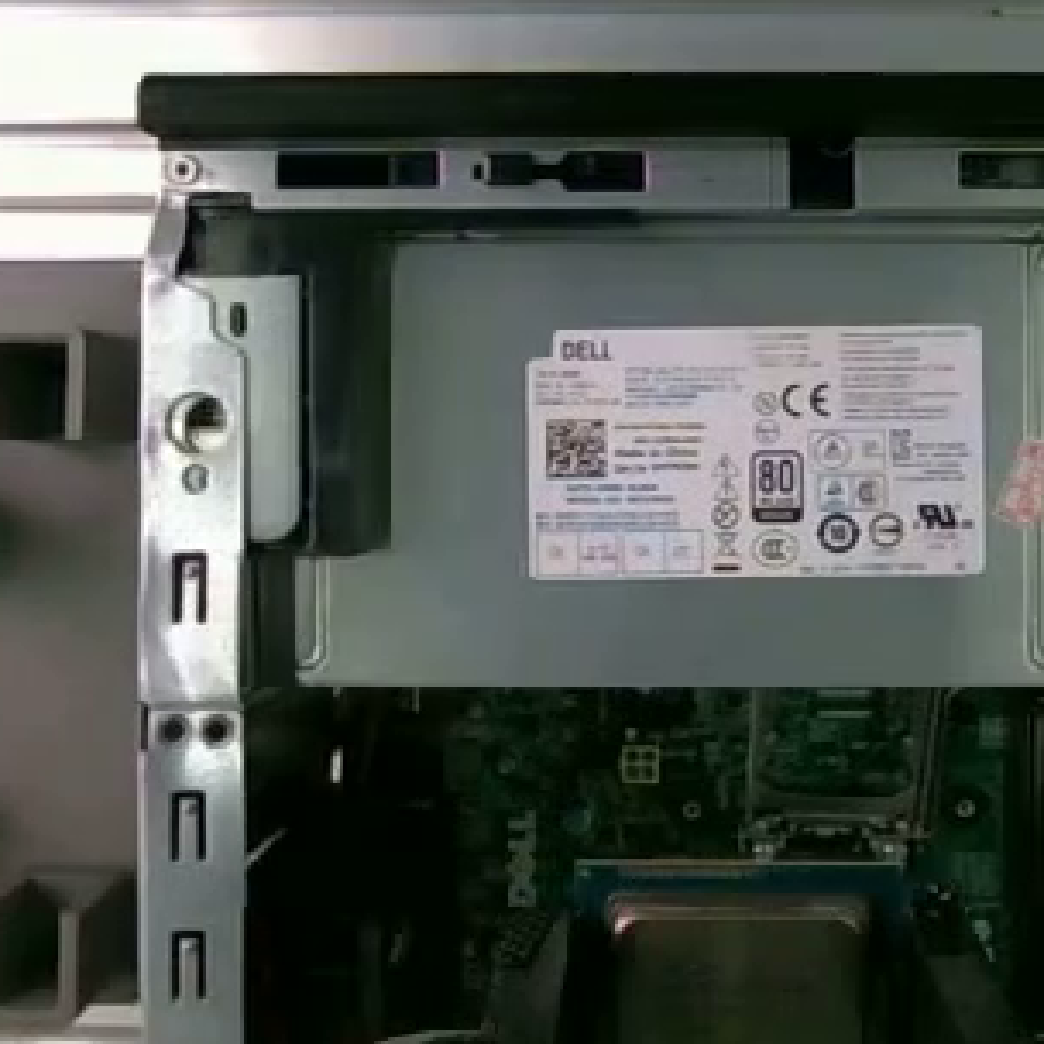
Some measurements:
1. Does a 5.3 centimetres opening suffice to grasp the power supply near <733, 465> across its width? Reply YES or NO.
NO.
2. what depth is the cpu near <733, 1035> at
14.9 centimetres.
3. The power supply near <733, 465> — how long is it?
10.8 centimetres.
